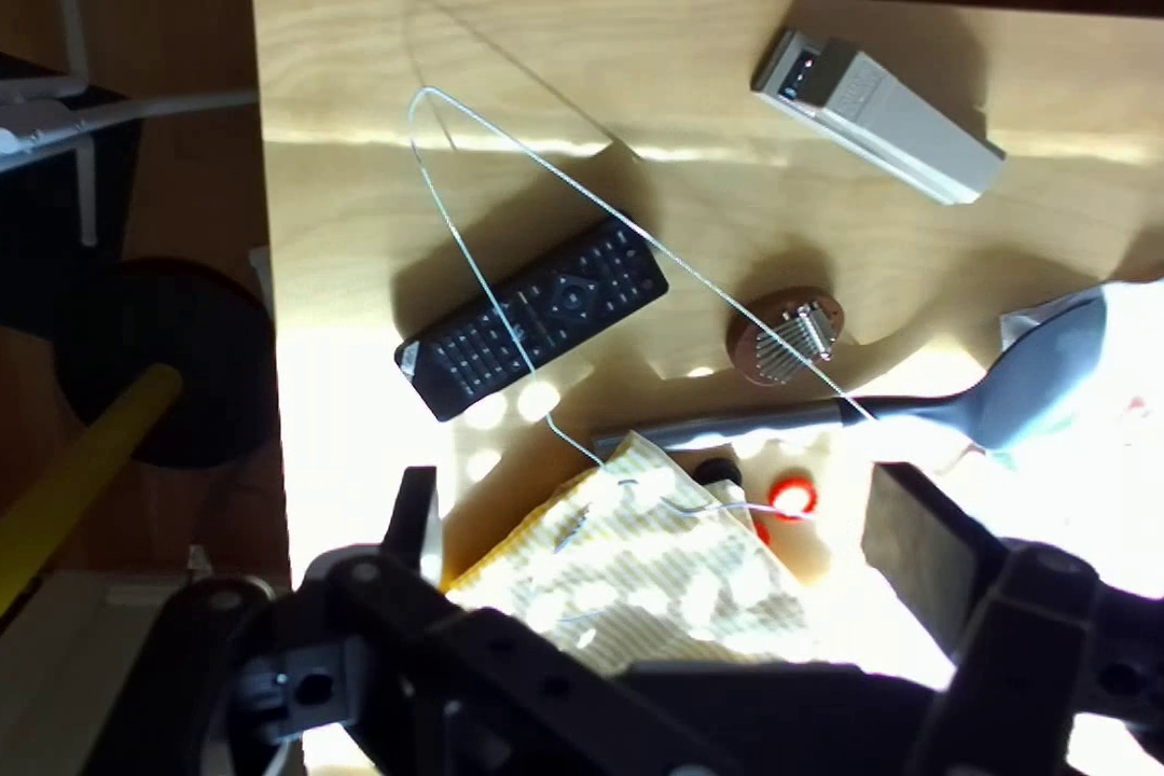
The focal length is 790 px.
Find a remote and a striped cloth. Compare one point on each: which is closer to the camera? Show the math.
Remote: pixel (557, 312), depth ≈ 45.7 cm
Striped cloth: pixel (664, 571), depth ≈ 52.0 cm
Compare the depths: 45.7 < 52.0
Closer: remote
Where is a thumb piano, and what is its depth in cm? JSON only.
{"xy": [767, 356], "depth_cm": 47.4}
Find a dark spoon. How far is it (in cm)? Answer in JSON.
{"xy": [1008, 392], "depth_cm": 46.5}
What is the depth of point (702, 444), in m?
0.501
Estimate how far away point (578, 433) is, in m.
0.517
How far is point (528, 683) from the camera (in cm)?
8.5
